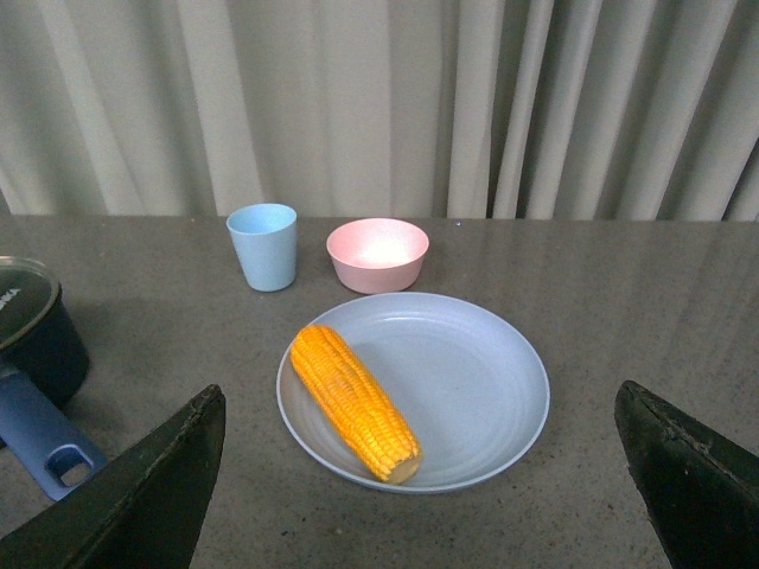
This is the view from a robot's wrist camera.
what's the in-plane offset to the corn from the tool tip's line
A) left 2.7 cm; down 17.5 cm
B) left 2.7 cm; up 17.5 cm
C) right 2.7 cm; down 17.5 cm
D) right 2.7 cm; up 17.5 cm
A) left 2.7 cm; down 17.5 cm
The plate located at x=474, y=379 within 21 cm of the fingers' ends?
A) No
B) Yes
A) No
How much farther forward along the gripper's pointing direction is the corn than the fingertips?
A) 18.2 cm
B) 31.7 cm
A) 18.2 cm
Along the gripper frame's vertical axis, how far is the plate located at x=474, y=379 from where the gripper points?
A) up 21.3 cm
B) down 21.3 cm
B) down 21.3 cm
